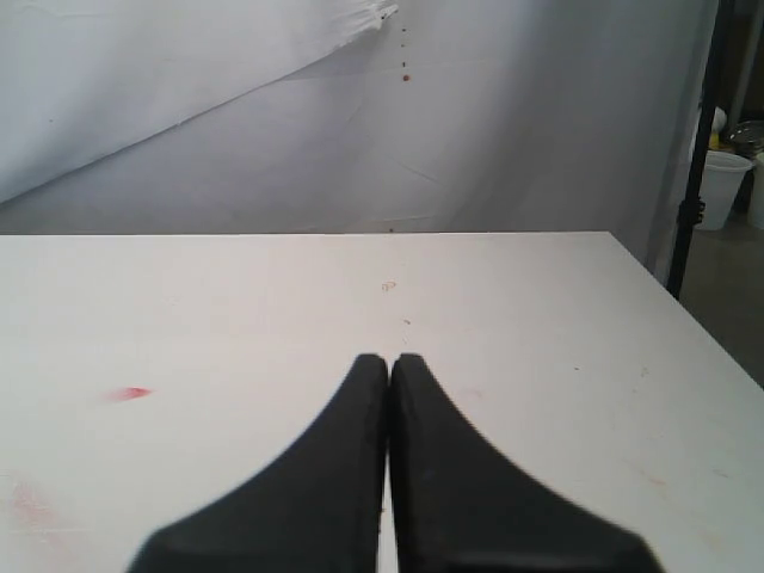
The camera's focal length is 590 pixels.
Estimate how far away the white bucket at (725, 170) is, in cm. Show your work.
Actual size ≈ 36.4 cm
Edge pixels: (716, 230), (730, 154)
Size in pixels = √((730 − 716)² + (230 − 154)²) = 77 px
Distance from the camera = focal length × actual size / size in pixels = 590 × 36.4 / 77 = 278.9 cm
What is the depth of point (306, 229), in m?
1.018
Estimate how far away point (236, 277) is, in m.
0.603
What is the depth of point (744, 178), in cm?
287.8
